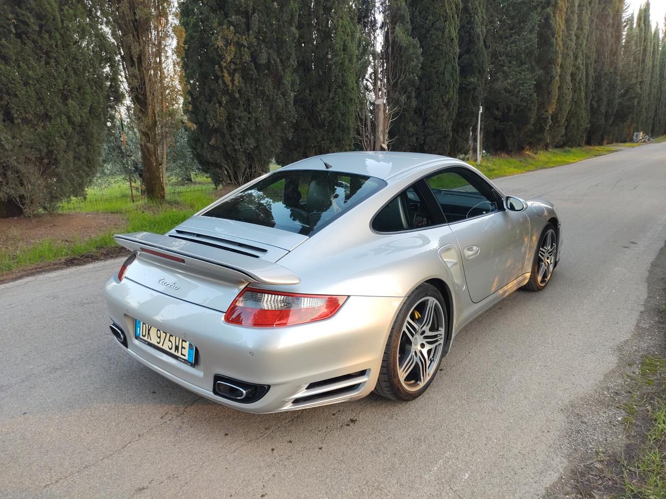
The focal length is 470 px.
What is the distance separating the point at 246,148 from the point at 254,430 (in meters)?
8.34

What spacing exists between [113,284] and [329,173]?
157cm

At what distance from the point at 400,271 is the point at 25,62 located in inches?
257

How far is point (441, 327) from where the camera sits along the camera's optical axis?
3.07 metres

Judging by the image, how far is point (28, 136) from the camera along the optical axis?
659 cm

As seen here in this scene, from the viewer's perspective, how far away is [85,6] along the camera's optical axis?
7364 millimetres

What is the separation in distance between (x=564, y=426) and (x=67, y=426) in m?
2.75

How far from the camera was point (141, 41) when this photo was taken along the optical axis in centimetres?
853

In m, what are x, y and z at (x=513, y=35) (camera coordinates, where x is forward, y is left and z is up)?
(21.55, -8.22, 9.72)

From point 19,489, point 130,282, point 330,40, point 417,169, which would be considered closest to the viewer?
point 19,489

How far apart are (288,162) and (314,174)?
9.35 m

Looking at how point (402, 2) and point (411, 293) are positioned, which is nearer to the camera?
point (411, 293)

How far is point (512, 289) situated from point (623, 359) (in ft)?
3.22

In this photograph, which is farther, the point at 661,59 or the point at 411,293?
the point at 661,59

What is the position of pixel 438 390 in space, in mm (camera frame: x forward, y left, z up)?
(3047, -679, -906)

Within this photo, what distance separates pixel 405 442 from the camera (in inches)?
99.4

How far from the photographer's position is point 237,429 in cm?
262

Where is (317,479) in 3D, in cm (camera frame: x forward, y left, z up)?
(225, 7, -109)

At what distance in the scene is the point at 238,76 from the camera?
31.7ft

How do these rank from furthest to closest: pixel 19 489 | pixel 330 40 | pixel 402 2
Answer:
pixel 402 2 > pixel 330 40 > pixel 19 489

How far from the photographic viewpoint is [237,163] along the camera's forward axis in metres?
10.4

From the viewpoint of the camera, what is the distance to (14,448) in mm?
2443

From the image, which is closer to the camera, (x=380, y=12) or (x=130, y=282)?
(x=130, y=282)
